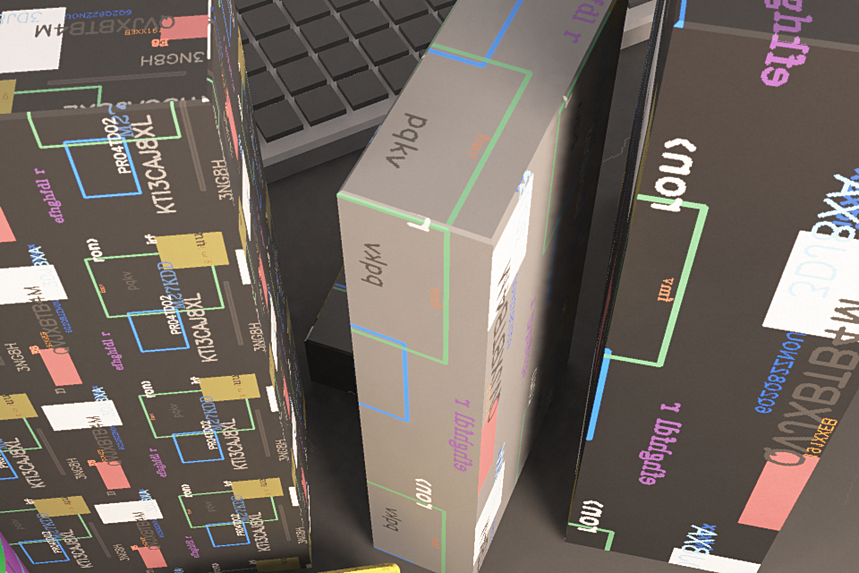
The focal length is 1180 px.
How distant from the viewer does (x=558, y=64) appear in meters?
0.260

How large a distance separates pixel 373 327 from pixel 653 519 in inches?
5.11

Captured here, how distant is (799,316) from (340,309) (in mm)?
181

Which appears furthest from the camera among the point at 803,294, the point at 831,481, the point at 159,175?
the point at 831,481

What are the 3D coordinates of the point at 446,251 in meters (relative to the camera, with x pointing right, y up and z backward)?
(0.004, 0.007, -0.238)

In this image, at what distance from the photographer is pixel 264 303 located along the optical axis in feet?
0.924

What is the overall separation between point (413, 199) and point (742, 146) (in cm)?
6.5

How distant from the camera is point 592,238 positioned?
0.455 meters

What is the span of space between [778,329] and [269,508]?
0.507 ft

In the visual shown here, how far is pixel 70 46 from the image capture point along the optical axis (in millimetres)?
217

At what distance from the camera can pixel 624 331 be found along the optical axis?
281 millimetres

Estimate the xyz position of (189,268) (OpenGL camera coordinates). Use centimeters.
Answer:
(-5.0, 0.4, -24.6)

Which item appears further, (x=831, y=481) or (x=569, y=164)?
(x=831, y=481)

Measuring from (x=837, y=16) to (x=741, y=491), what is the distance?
0.537ft

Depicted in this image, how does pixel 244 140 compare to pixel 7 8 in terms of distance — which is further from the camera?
pixel 244 140

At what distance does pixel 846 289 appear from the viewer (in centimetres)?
25.1

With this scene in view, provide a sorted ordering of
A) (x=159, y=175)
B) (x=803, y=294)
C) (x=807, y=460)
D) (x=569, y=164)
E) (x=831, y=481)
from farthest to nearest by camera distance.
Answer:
(x=831, y=481)
(x=807, y=460)
(x=569, y=164)
(x=803, y=294)
(x=159, y=175)

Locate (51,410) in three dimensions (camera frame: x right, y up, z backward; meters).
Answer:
(-0.092, -0.030, -0.285)

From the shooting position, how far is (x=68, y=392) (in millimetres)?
279

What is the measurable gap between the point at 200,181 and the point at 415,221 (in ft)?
0.141

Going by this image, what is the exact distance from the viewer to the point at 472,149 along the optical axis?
245 millimetres

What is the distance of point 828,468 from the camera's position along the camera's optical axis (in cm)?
39.6

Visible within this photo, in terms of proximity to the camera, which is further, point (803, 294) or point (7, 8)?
point (803, 294)
